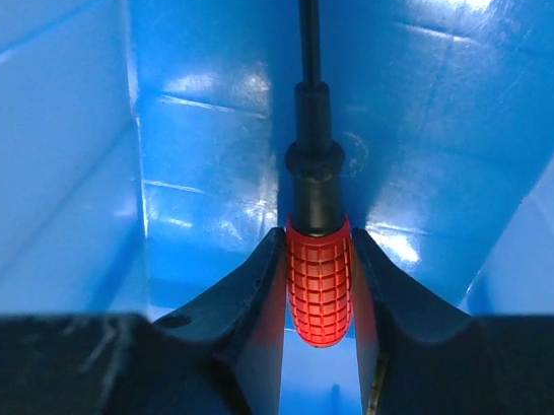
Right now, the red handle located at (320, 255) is 16mm from the gripper tips.
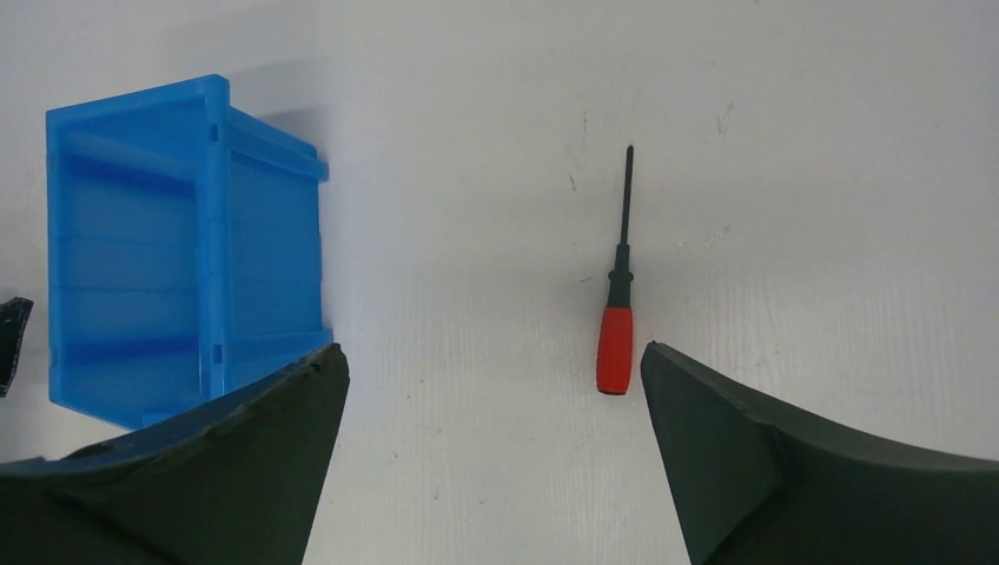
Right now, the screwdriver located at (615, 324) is 193mm from the gripper tips.
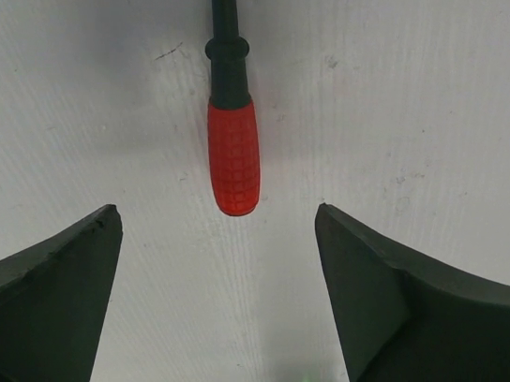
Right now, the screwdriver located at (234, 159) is 30mm from the gripper tips.
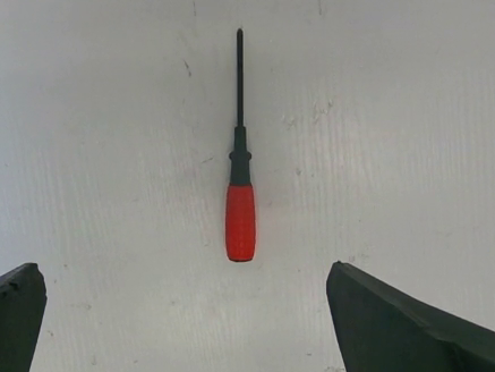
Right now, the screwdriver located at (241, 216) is 208mm from the gripper tips.
